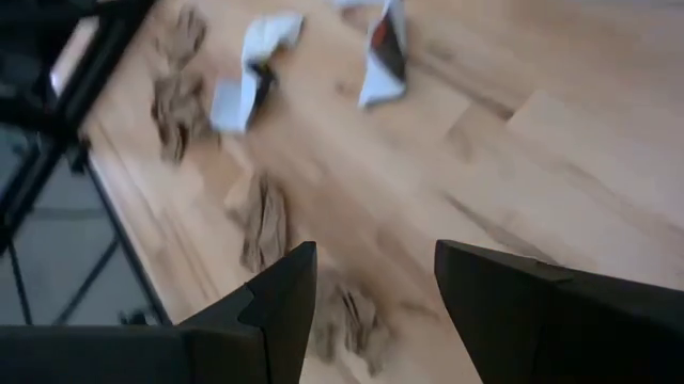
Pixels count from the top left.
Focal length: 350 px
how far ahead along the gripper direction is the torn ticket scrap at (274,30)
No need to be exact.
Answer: Approximately 302 mm.
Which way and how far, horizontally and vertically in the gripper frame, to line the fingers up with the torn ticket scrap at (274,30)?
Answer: Left by 84 mm and up by 91 mm.
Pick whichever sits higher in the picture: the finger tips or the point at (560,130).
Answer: The point at (560,130).
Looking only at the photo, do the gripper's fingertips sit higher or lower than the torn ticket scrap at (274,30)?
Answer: Lower.
